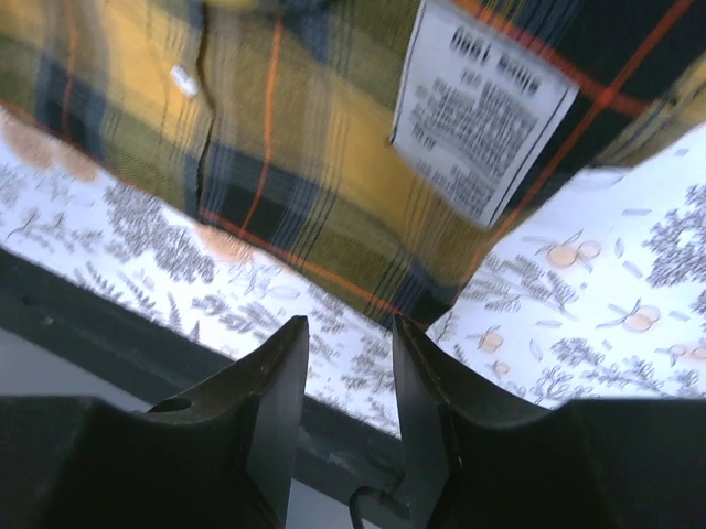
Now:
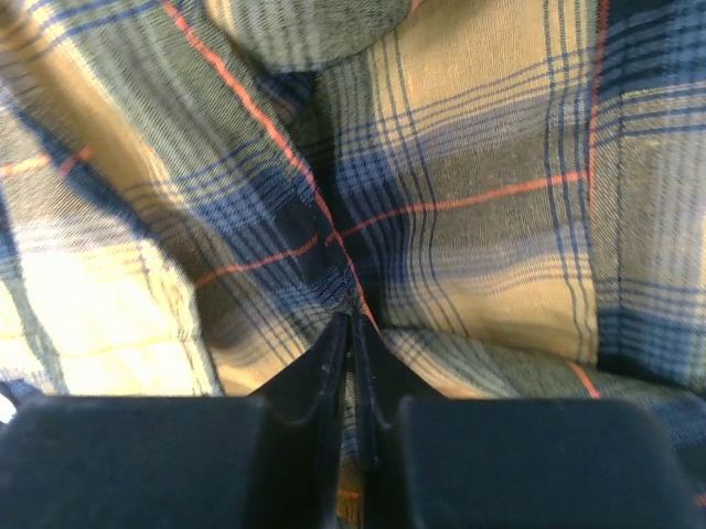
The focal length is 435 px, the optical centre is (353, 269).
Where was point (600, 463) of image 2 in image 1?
on the gripper
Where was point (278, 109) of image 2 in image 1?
out of view
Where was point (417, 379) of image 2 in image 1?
on the gripper
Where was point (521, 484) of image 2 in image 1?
on the gripper
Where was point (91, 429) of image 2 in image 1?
on the gripper
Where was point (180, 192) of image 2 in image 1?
out of view
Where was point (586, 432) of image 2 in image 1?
on the gripper
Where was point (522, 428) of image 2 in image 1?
on the gripper
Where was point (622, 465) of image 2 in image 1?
on the gripper
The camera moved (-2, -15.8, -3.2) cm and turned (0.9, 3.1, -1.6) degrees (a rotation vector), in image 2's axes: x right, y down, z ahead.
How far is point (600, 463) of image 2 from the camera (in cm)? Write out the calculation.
Same point in image 1: it moves with the camera, so can't triangulate
Depth ≈ 3.1 cm
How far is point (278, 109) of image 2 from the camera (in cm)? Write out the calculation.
Same point in image 1: out of view, so can't triangulate
Depth ≈ 12.4 cm
